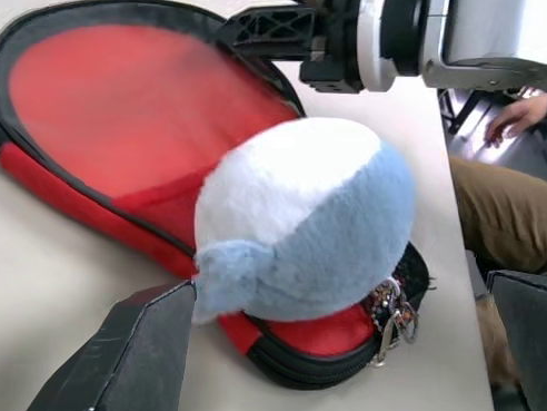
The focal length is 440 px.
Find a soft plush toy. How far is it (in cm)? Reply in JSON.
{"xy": [304, 216], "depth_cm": 13.7}
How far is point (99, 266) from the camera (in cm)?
17.9
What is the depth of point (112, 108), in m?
0.227
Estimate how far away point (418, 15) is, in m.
0.210
